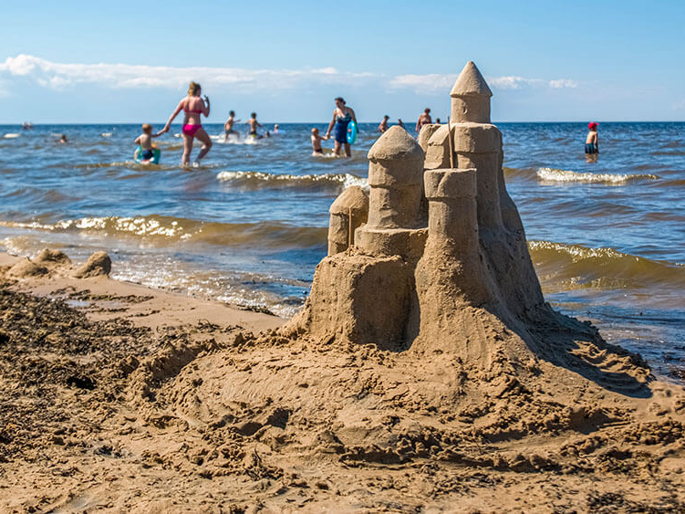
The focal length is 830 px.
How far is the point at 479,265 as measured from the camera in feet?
14.5

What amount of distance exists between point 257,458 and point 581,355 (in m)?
1.94

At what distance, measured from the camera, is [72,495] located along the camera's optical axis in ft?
11.3

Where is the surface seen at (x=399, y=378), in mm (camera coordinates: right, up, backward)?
(291, -616, -4236)

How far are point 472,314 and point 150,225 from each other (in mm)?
8803

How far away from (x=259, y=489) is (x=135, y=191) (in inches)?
585

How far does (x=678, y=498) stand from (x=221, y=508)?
1.87 m

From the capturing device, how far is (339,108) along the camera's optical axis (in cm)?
2096

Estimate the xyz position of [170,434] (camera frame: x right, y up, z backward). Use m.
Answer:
(-0.88, -0.90, -4.19)

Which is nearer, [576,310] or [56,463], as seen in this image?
[56,463]

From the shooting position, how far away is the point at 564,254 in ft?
30.8

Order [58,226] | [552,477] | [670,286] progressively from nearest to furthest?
1. [552,477]
2. [670,286]
3. [58,226]

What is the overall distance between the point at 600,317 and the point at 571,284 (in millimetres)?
1437

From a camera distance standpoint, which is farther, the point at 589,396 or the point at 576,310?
the point at 576,310

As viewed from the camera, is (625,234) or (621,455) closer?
(621,455)

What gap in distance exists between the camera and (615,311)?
725cm

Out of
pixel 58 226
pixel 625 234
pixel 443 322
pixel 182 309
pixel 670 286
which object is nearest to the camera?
pixel 443 322

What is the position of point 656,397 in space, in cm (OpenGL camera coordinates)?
(163, -73, -440)

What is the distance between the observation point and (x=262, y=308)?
7352 millimetres

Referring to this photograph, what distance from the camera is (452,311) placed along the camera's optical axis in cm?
440

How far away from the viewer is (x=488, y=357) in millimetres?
4271

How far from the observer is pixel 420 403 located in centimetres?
409

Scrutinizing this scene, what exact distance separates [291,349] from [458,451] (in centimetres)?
124
